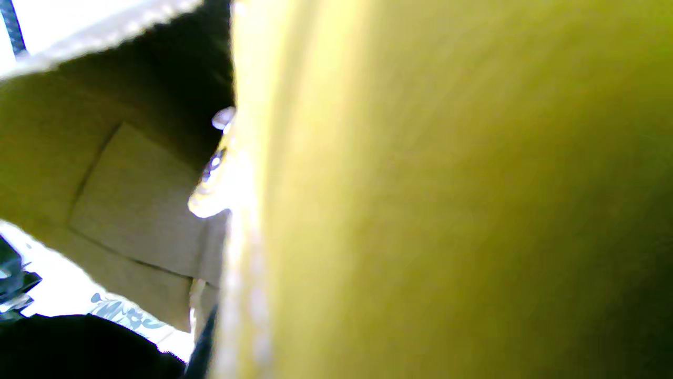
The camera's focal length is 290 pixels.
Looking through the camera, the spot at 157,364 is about 15.1 centimetres away.
